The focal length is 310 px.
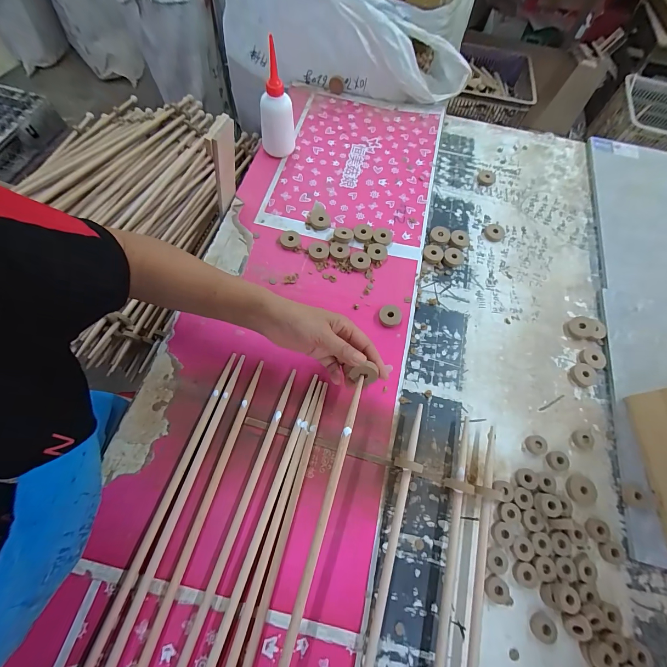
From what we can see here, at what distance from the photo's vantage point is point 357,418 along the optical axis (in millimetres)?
420

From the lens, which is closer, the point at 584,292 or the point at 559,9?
the point at 584,292

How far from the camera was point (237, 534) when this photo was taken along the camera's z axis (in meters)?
0.36

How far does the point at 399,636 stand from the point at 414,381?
0.29m

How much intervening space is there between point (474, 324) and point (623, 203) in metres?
0.41

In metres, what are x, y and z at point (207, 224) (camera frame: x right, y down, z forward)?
(-0.304, -0.263, 0.734)

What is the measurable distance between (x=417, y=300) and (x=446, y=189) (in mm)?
265

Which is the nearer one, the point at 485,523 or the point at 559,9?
the point at 485,523

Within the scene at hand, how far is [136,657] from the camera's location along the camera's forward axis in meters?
0.31

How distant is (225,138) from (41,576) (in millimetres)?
508

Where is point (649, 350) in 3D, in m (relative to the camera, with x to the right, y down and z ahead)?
(0.495, 0.027, 0.477)

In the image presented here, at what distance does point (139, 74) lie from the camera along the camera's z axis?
5.339 ft

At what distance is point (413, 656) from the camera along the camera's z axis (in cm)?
33.0

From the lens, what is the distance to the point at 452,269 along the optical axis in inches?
20.73

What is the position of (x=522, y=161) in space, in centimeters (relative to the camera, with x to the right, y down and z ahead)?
(39.4, -35.8, 63.6)

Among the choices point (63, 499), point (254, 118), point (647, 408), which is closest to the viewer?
point (63, 499)

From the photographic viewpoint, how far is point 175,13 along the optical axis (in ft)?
3.45

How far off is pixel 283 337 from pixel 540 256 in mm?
487

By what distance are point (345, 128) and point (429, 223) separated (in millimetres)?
292

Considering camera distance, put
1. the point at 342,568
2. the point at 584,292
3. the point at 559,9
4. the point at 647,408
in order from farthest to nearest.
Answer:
the point at 559,9 > the point at 584,292 > the point at 647,408 > the point at 342,568

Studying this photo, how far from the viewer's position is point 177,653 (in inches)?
12.47

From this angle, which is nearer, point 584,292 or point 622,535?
point 622,535

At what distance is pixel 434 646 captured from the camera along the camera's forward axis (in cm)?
33.4
